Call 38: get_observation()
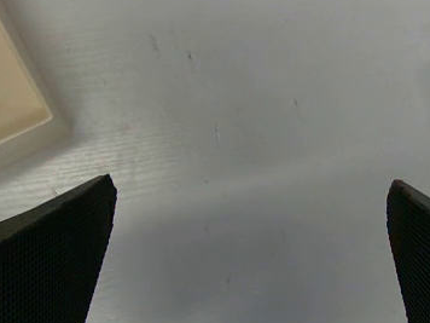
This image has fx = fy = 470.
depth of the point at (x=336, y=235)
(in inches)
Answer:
13.8
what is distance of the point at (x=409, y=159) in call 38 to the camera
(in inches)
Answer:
14.3
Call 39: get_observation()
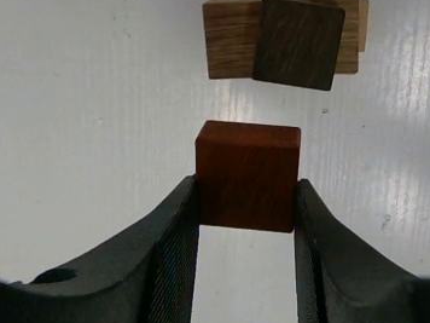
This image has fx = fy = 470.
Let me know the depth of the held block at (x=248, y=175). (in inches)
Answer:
5.5
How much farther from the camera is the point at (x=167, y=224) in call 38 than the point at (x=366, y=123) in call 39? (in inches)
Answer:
3.5
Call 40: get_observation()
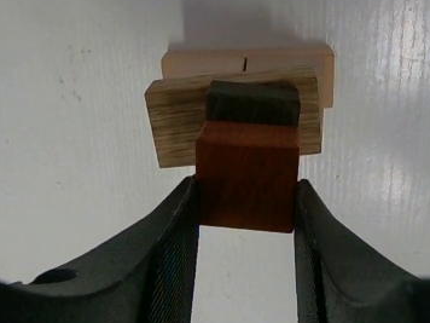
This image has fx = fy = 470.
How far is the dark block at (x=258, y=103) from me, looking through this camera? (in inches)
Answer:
5.8
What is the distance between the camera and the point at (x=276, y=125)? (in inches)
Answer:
5.9
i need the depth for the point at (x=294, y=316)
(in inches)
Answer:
11.2
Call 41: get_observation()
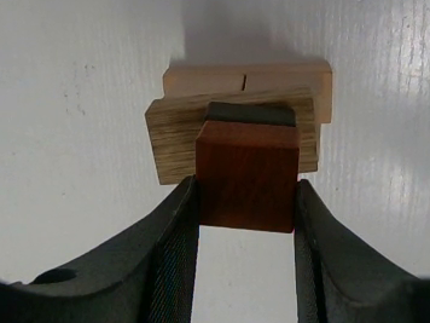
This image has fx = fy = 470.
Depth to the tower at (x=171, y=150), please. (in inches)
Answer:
6.8
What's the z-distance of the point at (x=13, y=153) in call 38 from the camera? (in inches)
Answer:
11.7
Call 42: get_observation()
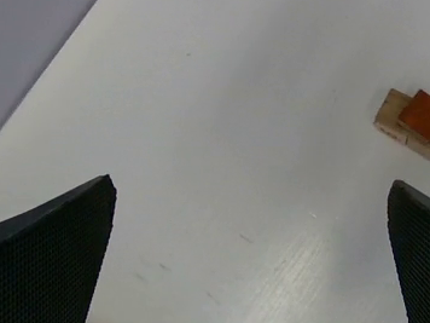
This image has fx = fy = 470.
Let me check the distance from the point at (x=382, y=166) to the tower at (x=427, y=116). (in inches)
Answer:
3.8
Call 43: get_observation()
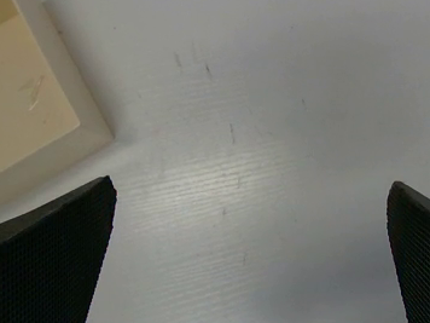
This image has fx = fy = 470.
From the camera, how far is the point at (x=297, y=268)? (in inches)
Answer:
14.8
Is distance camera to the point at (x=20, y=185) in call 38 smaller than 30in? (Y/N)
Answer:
Y
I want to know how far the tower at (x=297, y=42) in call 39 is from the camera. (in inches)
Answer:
6.4
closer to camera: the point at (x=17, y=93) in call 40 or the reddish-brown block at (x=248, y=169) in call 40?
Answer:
reddish-brown block at (x=248, y=169) in call 40
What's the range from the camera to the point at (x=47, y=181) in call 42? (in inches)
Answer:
21.6
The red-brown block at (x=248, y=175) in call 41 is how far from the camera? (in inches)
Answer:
5.6
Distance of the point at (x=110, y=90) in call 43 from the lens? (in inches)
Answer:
16.3
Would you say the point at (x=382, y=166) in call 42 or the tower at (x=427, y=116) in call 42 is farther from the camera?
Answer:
point at (x=382, y=166) in call 42
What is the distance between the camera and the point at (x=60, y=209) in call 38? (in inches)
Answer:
4.6
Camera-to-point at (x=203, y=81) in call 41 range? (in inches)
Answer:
8.0
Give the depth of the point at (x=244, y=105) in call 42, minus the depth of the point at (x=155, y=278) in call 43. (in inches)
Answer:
3.8
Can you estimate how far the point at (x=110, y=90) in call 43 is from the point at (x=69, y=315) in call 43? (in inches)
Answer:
12.3
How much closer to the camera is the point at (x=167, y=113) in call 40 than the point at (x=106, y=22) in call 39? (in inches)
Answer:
3.1
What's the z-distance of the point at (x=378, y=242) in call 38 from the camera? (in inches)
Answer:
14.0
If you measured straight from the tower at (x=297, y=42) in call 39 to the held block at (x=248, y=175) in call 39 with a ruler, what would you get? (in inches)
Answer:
2.2
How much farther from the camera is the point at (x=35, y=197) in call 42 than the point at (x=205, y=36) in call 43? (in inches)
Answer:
5.7
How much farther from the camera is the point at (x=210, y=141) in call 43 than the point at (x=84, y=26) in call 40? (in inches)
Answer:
7.2
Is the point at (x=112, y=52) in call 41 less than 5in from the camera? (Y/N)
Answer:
N
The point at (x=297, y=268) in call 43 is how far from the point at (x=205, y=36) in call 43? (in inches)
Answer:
8.2
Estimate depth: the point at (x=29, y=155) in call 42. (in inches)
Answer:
22.2
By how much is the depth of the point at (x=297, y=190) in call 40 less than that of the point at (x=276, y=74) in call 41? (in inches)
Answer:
2.7
